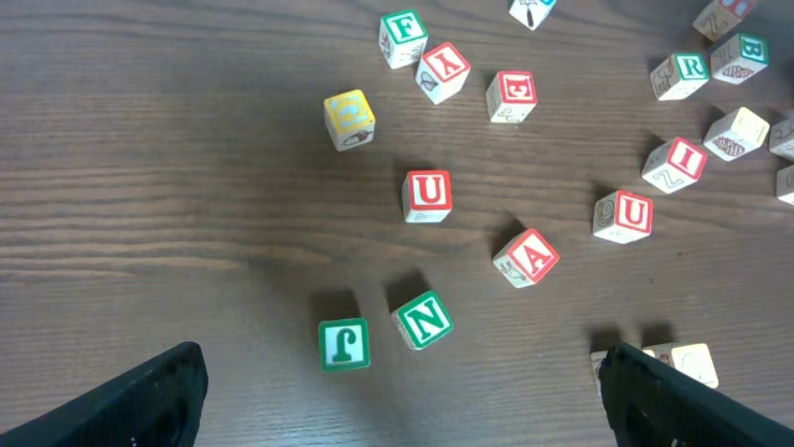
[request] I need to center on the yellow-faced cube seen at x=349, y=112. Shift left or right?
[reply] left
[request] On the wrist camera, does the arm need to shift up or down to be pointed dead at the yellow-faced cube seen at x=349, y=112?
[reply] up
[request] Along the approach direction, how far is the yellow-faced cube seen at x=349, y=112 past the fingertips?
[reply] 0.231 metres
[request] Please say whether the green block seen at x=343, y=333 lies to the right of the robot's hand. Answer yes or no.
[reply] no
[request] 0.06 metres forward along the gripper axis — would that still leave it short of the green block seen at x=343, y=333? Answer yes or no.
[reply] yes
